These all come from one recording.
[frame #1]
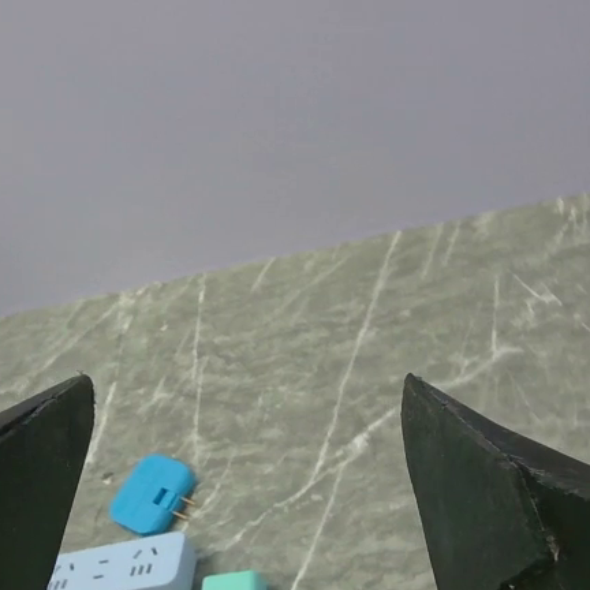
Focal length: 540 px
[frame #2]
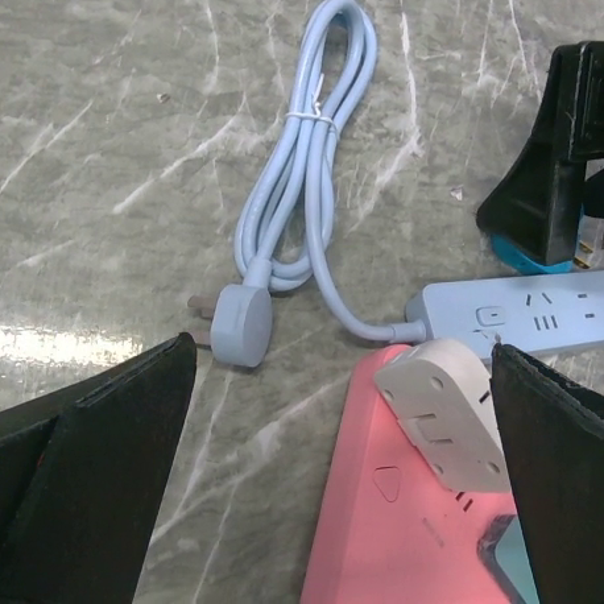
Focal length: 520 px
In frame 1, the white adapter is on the left.
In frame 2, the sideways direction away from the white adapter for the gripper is left.
